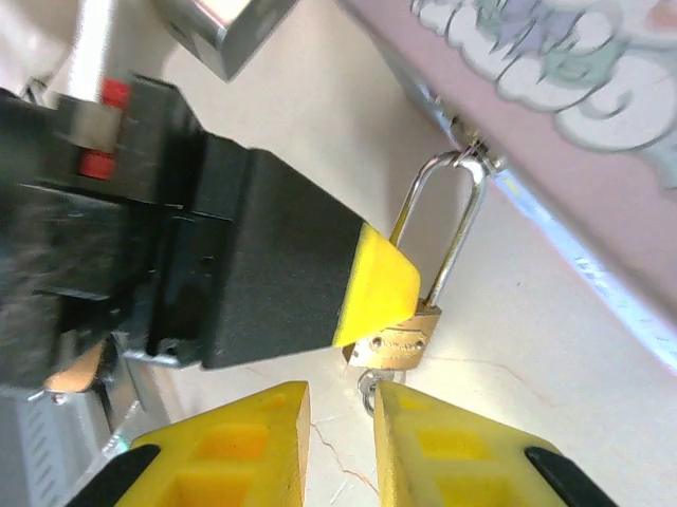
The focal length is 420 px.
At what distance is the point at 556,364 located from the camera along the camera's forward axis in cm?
13.7

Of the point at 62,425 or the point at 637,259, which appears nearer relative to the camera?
the point at 637,259

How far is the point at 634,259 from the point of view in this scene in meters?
0.075

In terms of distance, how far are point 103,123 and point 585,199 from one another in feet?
0.314

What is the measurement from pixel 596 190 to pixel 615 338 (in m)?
0.074

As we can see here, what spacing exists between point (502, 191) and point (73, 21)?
1.939 feet

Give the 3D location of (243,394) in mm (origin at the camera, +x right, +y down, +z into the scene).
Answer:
(-45, 69, 202)

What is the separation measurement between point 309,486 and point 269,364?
0.056 m

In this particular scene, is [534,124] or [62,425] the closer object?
[534,124]

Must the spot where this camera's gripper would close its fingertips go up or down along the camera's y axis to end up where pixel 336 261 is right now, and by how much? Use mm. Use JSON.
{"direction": "up", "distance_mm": 31}

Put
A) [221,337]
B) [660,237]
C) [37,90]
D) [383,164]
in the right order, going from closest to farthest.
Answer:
[660,237] → [221,337] → [383,164] → [37,90]

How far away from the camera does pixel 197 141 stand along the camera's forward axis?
10.5 centimetres

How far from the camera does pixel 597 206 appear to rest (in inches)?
3.12

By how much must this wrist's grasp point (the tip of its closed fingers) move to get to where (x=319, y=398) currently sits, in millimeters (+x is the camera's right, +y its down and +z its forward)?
(-9, 29, 86)

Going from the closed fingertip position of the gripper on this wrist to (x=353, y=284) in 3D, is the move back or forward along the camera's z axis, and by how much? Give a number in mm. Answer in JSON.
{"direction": "forward", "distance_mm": 21}

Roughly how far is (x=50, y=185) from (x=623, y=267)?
0.110 metres

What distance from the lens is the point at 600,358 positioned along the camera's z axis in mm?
131

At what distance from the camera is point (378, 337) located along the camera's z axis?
0.141 meters

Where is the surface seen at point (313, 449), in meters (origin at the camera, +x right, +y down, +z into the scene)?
(-0.010, 0.083, 0.174)

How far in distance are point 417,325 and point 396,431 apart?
0.258 feet

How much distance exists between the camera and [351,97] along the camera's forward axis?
22.2 centimetres

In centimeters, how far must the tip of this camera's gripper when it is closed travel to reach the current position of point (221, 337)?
3.5

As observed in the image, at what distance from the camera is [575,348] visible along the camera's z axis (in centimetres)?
13.5

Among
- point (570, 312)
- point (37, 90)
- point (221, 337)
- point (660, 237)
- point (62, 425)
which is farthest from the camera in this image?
point (37, 90)

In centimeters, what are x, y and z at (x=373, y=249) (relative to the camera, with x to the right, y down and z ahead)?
(1.0, -0.1, 11.5)

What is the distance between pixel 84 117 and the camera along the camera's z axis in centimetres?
8.0

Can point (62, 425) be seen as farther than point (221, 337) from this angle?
Yes
